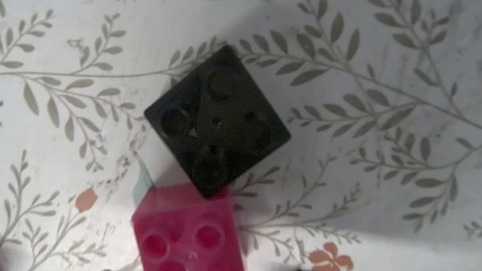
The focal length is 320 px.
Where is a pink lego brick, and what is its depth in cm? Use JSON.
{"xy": [186, 234], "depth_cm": 9.9}
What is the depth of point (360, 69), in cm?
10.6
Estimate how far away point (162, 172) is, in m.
0.117
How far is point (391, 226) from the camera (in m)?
0.113
